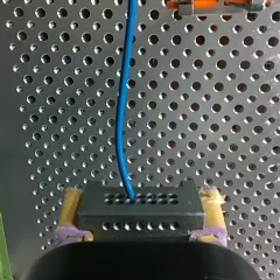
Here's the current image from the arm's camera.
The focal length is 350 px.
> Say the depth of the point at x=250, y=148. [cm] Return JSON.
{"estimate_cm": 33.9}
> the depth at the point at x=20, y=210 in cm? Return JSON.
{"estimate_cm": 40.6}
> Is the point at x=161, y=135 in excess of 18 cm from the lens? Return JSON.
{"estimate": true}
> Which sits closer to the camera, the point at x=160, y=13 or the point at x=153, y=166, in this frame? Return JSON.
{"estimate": "point at x=160, y=13"}
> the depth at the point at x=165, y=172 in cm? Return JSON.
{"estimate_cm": 36.1}
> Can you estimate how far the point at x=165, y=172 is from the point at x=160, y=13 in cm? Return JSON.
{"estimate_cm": 15.3}
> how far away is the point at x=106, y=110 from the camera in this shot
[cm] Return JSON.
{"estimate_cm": 34.0}
